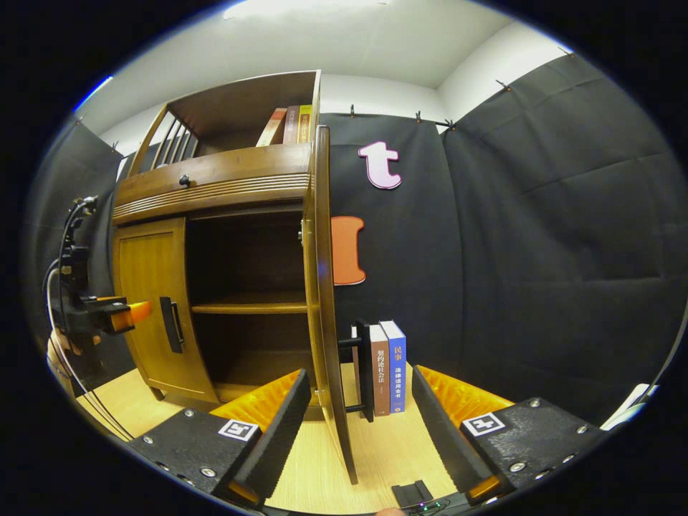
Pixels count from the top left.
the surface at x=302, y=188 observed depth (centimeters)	43
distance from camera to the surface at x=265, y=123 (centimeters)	80
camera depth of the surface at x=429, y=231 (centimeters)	97
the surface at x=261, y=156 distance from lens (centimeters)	43
